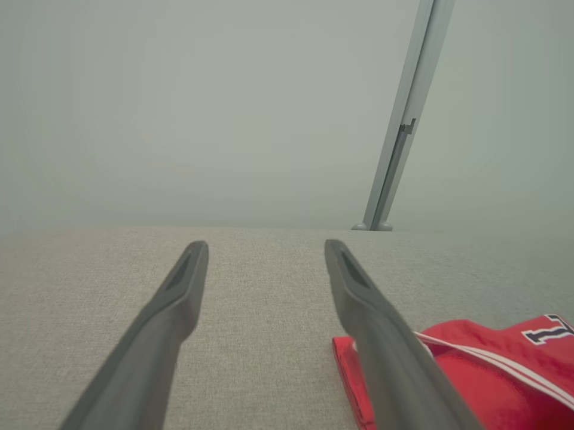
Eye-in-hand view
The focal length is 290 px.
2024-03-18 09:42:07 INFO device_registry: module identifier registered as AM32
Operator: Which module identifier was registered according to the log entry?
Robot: The registered module identifier was AM32.
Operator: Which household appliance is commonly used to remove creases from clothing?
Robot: An iron
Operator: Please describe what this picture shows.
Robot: Two grey gripper fingers extend over a plain, light-coloured surface, with a red fabric item bearing white stripes at the lower right and a metal post standing against a pale background.
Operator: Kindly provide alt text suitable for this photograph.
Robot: A robotic gripper above a pale surface beside a piece of red fabric with white trim.
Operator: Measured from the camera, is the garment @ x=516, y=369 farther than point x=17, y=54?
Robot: no
